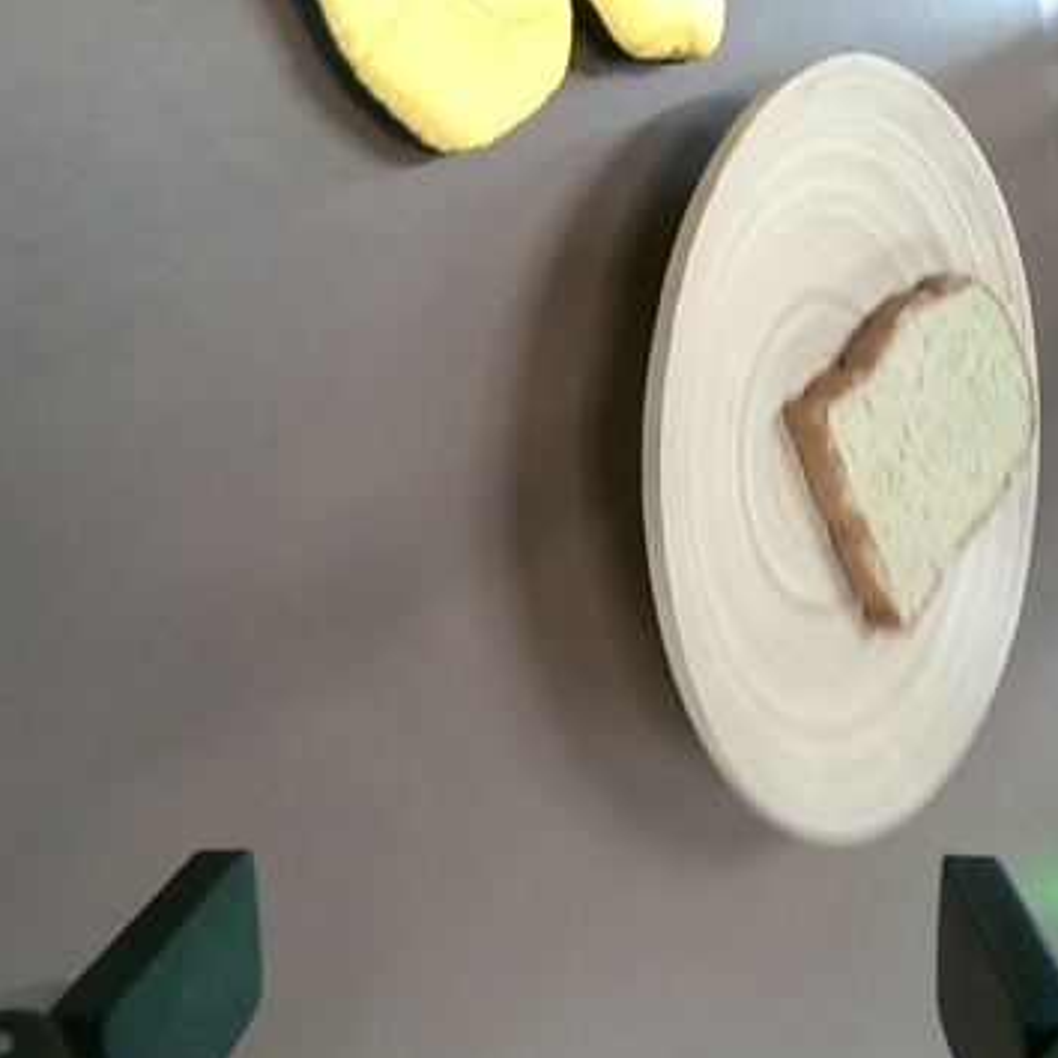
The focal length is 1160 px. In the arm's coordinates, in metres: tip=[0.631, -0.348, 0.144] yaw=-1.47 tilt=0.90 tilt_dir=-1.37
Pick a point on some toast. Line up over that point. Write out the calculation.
Toast: at (927, 443)
Spot straight below the gripper: (101, 766)
Gap right in the image ≈ 0.336 m
Gap up in the image ≈ 0.074 m
Image right, in the arm's axes = (cos(yaw), sin(yaw)) = (cos(-1.47), sin(-1.47)) = (0.101, -0.995)
Image up, in the arm's axes = (-sin(yaw), cos(yaw)) = (0.995, 0.101)
Move = gap right × image right + gap up × image up = 0.336 × (0.101, -0.995) + 0.074 × (0.995, 0.101) = (0.108, -0.327) m
Goal = tip + move = (0.631, -0.348) + (0.108, -0.327) = (0.739, -0.675) m
Length of the move = √(0.108² + (-0.327)²) = 0.344 m
Lined up before moving (within 0.02 m)? 0.344 ≥ 0.02, so no
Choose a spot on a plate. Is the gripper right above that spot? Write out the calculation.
Plate: at (748, 500)
Spot straight below the gripper: (101, 766)
Gap right in the image ≈ 0.235 m
Gap up in the image ≈ 0.053 m
Image right, in the arm's axes = (cos(yaw), sin(yaw)) = (cos(-1.47), sin(-1.47)) = (0.101, -0.995)
Image up, in the arm's axes = (-sin(yaw), cos(yaw)) = (0.995, 0.101)
Move = gap right × image right + gap up × image up = 0.235 × (0.101, -0.995) + 0.053 × (0.995, 0.101) = (0.076, -0.228) m
Goal = tip + move = (0.631, -0.348) + (0.076, -0.228) = (0.707, -0.576) m
Length of the move = √(0.076² + (-0.228)²) = 0.240 m
Lined up (within 0.02 m)? 0.240 ≥ 0.02, so no
